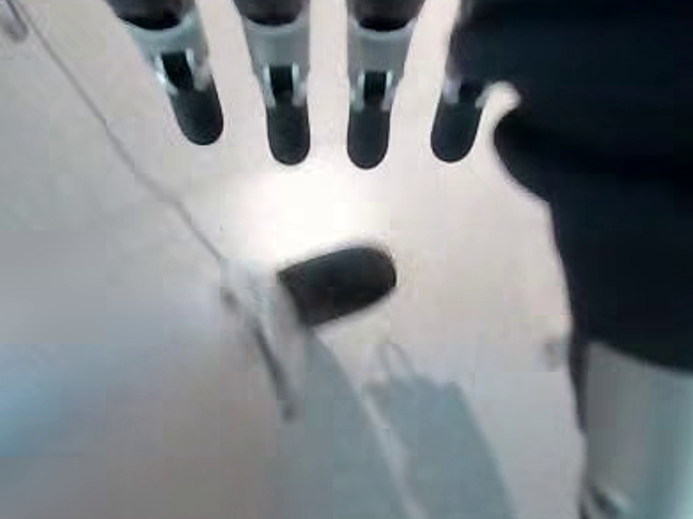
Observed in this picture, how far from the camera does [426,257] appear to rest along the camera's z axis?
1.874 feet

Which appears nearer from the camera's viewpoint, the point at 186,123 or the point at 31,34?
the point at 186,123

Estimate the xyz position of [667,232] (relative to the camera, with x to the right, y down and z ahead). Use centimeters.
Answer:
(5.9, -0.5, 10.5)

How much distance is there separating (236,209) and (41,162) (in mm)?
210

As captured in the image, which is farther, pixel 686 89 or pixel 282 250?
pixel 282 250

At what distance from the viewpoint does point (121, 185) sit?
1.965 feet

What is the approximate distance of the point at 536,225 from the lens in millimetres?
573

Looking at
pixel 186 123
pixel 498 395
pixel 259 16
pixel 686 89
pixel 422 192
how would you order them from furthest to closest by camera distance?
pixel 422 192 > pixel 498 395 > pixel 186 123 > pixel 259 16 > pixel 686 89

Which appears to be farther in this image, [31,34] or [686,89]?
[31,34]

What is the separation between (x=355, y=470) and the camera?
0.515m

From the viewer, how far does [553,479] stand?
1.625ft

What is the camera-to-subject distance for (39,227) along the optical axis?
23.15 inches

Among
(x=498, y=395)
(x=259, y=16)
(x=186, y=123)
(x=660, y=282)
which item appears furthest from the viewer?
(x=498, y=395)

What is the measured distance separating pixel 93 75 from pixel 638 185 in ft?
2.101

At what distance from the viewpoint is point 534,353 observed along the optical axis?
1.751 ft

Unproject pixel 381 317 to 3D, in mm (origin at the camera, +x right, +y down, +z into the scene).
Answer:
(36, 59, 556)

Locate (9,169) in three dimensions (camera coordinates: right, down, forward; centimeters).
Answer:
(-35.0, -9.1, 60.3)

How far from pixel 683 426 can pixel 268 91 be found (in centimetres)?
14.8

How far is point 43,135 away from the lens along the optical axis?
2.009 feet

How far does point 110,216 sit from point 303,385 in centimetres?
26.6

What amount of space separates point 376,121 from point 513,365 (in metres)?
0.403

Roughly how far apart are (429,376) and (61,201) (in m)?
0.419

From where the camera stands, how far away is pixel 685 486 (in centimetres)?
14.1
